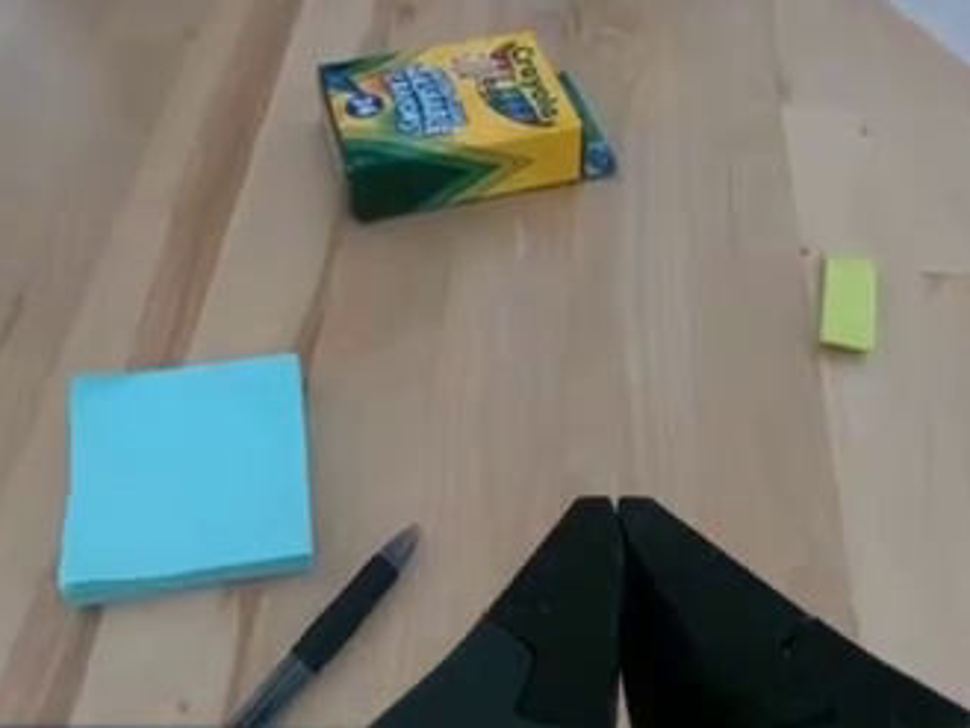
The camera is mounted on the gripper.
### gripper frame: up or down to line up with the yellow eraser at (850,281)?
down

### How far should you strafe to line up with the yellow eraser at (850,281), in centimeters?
11.8 centimeters to the right

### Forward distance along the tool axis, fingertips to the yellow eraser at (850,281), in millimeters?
266 millimeters

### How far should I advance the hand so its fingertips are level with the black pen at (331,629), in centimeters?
14.8 centimeters

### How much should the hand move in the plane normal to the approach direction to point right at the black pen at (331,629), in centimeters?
6.7 centimeters to the left, then 11.9 centimeters down

